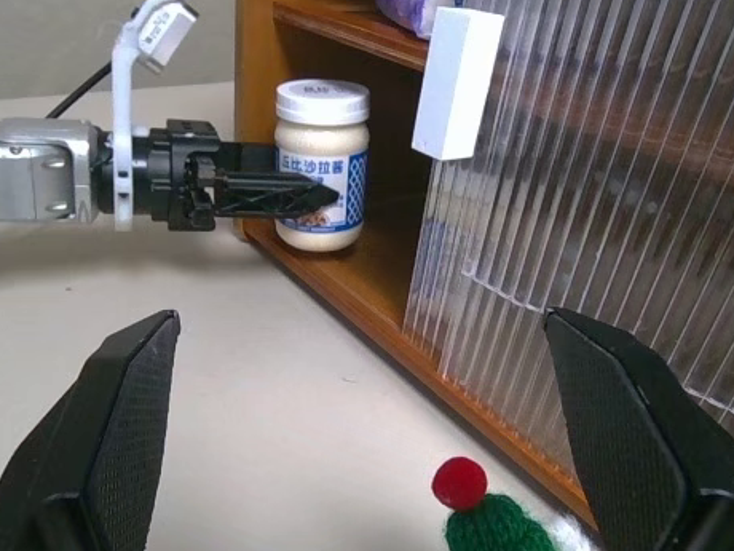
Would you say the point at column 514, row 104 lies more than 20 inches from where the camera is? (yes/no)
no
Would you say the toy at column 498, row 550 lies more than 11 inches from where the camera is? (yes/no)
no
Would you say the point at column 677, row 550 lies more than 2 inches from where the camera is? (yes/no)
yes
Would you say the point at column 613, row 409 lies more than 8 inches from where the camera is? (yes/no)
no
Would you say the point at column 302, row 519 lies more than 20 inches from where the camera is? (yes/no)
no
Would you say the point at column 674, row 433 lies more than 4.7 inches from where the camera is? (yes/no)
no
